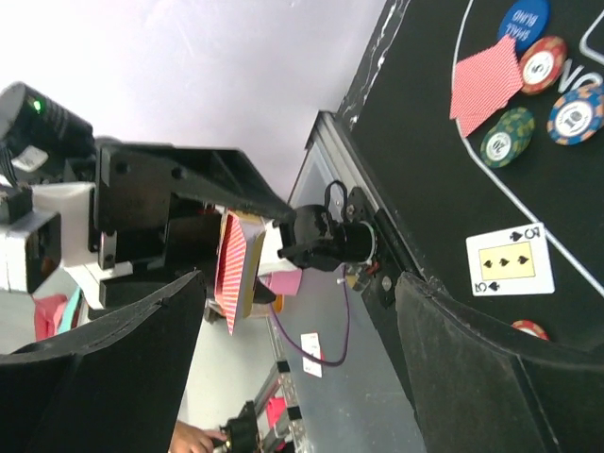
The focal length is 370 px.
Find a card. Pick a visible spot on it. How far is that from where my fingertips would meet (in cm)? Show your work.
Where the fingertips would meet: at (298, 279), depth ≈ 14.9 cm
Card: at (508, 260), depth ≈ 36.1 cm
Forward = object depth − fingertip depth = 36.1 − 14.9 = 21.2 cm
Right of the fingertips ≈ 20.3 cm
Down from the fingertips ≈ 0.9 cm
Distance = √(forward² + right² + down²) = √(21.2² + 20.3² + 0.9²) = 29.4 cm
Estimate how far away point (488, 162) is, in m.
0.36
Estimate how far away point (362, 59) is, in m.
0.61
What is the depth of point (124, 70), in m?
0.59
